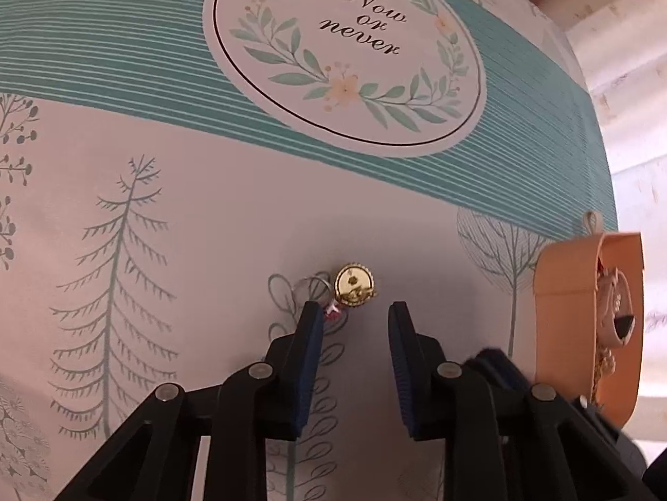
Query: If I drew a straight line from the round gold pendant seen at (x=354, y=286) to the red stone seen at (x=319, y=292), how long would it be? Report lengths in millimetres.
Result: 16 millimetres
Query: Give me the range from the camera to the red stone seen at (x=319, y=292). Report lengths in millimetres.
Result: 133 millimetres
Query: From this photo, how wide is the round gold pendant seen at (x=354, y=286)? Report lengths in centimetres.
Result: 1.9 centimetres
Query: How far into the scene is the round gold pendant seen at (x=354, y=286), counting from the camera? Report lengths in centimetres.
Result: 13.4 centimetres
